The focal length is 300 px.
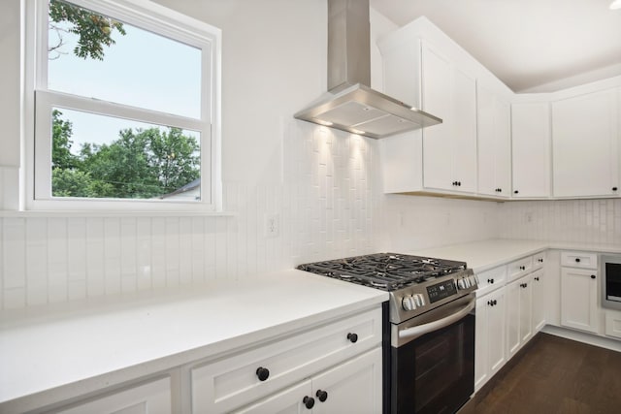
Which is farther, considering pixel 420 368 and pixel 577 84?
pixel 577 84

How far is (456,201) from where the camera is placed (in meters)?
3.12

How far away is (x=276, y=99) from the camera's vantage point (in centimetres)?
173

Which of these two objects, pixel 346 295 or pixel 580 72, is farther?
pixel 580 72

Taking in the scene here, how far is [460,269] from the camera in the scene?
1.73 metres

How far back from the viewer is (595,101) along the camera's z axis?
300 cm

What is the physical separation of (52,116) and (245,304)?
3.41 ft

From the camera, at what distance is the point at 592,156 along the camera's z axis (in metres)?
3.02

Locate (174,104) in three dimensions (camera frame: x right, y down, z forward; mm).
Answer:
(-669, -505, 1493)

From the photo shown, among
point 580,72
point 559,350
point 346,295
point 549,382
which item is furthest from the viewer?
point 580,72

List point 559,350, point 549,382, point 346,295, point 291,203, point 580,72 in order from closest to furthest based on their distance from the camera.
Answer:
point 346,295 → point 291,203 → point 549,382 → point 559,350 → point 580,72

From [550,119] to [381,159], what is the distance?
2298mm

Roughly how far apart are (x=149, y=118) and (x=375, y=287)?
1.29 m

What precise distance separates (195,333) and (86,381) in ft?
0.89

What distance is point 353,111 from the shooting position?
1665mm

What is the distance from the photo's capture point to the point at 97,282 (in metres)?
1.18

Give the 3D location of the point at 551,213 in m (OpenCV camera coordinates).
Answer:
(2.78, 0.08, 3.51)

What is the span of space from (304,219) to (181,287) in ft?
2.55

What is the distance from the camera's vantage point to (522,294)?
2.52m

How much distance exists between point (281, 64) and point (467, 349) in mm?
1948

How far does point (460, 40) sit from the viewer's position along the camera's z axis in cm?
273

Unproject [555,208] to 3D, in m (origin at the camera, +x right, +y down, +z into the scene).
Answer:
(2.81, 0.02, 3.49)

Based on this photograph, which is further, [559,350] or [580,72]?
[580,72]
